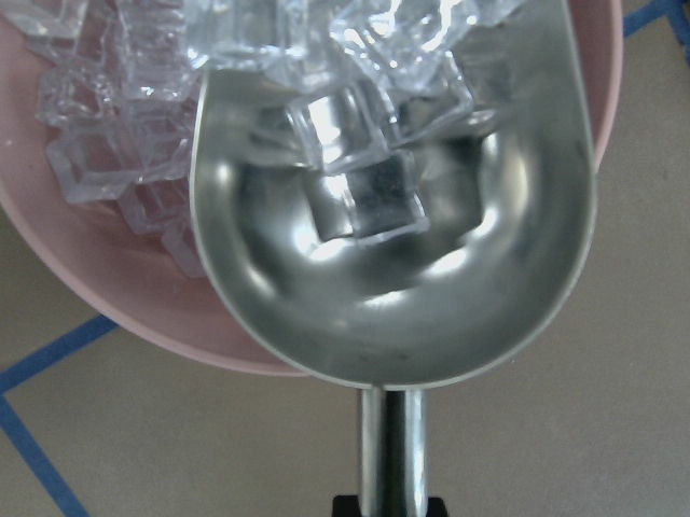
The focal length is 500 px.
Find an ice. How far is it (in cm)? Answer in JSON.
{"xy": [243, 35], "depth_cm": 12.9}
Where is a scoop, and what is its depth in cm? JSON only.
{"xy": [408, 312], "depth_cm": 12.8}
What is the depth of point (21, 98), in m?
0.16
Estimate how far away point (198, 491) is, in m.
0.26
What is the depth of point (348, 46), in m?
0.14
